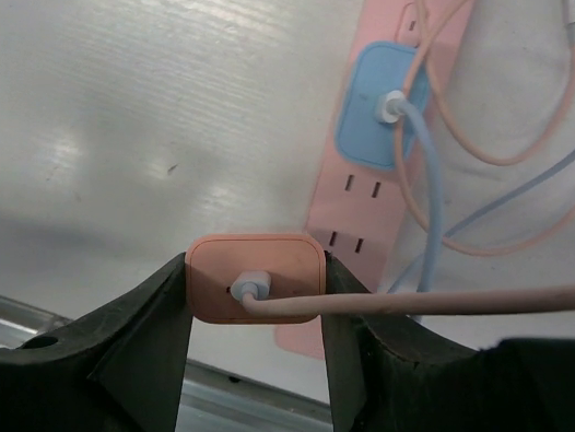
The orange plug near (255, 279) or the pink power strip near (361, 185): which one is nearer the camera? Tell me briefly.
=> The orange plug, by the look of it.
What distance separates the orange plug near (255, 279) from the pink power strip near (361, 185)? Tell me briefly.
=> Around 0.093 metres.
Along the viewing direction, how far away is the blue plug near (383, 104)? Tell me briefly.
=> Approximately 0.139 metres.
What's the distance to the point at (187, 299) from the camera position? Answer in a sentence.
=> Its depth is about 0.129 metres.
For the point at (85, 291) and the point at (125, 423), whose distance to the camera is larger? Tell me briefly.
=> Farther: the point at (85, 291)
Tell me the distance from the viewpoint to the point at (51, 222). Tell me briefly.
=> Estimated at 0.243 metres.
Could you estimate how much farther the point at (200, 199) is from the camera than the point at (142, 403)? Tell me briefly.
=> by 0.146 metres
